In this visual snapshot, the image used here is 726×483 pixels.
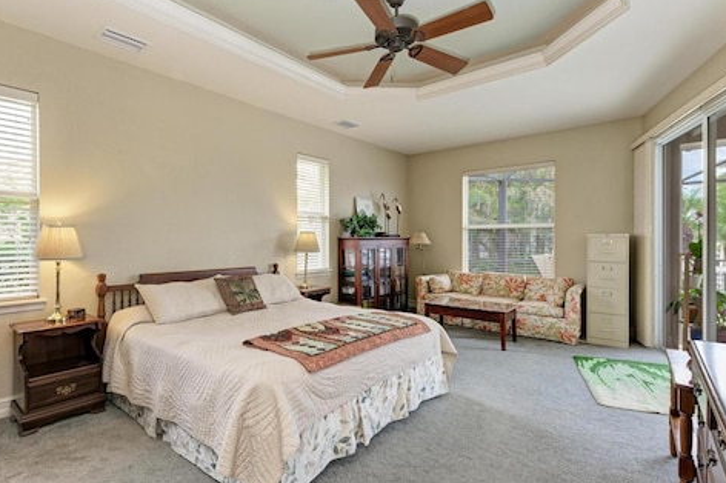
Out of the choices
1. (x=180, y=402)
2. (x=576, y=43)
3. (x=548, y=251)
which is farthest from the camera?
(x=548, y=251)

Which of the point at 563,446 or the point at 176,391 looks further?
the point at 563,446

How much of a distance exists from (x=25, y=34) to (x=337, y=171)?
12.5ft

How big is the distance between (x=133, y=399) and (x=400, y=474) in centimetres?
181

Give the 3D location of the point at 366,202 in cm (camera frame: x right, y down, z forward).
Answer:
(0, -62, 637)

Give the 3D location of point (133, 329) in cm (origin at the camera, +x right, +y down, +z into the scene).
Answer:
(-172, 66, 281)

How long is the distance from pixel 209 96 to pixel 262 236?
64.3 inches

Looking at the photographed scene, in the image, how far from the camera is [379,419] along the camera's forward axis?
2.74 metres

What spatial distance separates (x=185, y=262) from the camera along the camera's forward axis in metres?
3.82

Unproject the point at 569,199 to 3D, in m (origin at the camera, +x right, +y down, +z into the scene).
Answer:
(2.81, -0.60, 6.05)

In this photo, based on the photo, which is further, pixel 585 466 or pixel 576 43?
pixel 576 43

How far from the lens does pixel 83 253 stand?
9.95 feet

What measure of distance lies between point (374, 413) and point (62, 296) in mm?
2537

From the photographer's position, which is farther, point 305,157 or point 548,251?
point 548,251

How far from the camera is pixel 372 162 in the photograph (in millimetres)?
6557

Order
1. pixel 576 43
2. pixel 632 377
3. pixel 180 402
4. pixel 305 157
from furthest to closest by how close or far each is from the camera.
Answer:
pixel 305 157
pixel 632 377
pixel 576 43
pixel 180 402

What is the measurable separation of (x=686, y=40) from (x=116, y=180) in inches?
183

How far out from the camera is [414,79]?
14.6ft

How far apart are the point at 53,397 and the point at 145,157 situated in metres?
2.07

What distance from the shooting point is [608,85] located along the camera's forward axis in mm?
4325

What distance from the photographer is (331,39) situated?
347 cm

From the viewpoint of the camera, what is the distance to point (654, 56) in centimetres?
366

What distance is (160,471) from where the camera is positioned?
2.18 m
